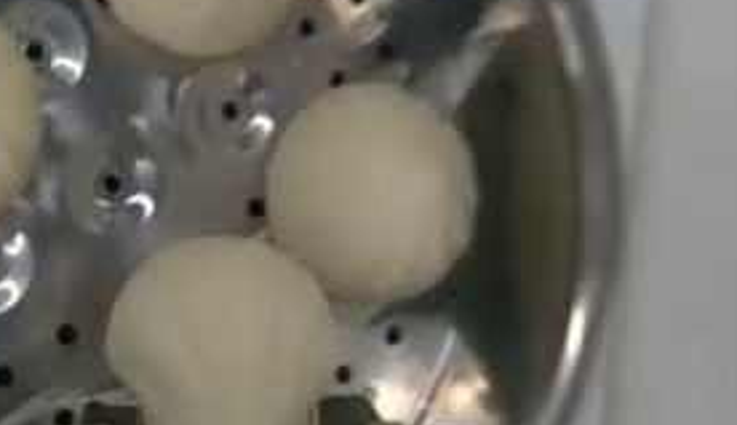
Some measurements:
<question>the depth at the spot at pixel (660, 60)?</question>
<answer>About 535 mm</answer>
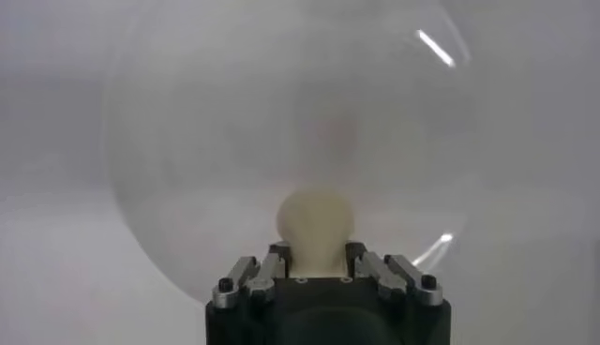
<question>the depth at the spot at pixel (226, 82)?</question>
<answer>About 264 mm</answer>
